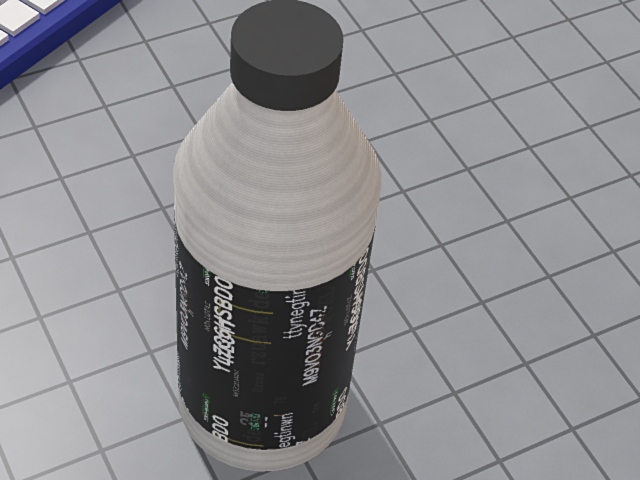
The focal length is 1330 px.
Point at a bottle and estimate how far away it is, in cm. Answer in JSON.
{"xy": [272, 245], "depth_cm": 37.4}
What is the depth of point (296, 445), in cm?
46.1
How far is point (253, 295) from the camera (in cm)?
39.1
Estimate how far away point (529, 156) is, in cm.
57.7
